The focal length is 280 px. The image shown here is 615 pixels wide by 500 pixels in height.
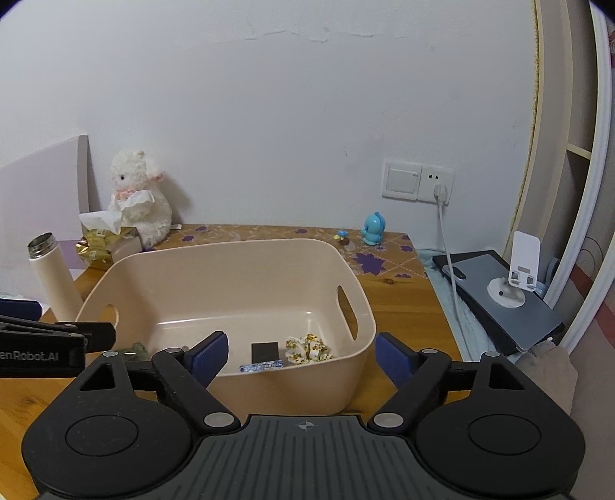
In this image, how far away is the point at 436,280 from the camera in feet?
1.96

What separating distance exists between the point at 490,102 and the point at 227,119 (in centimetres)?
60.5

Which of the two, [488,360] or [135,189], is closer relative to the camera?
[488,360]

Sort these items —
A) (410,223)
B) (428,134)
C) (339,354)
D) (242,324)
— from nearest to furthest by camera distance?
(339,354)
(242,324)
(428,134)
(410,223)

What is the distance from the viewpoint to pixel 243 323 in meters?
0.40

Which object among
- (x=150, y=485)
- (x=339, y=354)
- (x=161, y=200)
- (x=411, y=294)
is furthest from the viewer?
(x=161, y=200)

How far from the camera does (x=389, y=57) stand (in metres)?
0.46

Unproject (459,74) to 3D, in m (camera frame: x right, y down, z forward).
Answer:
(0.337, -0.429, 0.453)

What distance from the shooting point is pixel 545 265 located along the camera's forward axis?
2.081ft

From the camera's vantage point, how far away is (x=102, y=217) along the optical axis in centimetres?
48.7

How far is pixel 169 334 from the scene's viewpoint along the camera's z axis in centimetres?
37.3

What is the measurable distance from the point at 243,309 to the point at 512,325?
494 mm

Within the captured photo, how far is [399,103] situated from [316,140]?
202 mm

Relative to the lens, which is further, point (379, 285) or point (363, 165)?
point (363, 165)

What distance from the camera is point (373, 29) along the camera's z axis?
0.42 meters

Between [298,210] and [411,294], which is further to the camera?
[298,210]

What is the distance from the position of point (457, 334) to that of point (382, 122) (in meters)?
0.45

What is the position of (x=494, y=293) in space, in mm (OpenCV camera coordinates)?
(405, 50, 519)

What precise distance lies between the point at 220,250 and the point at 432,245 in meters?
0.55

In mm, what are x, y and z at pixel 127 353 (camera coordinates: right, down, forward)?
(-215, 101, 289)

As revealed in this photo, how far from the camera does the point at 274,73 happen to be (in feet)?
1.63

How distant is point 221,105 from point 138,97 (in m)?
0.23

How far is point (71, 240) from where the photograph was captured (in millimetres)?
623
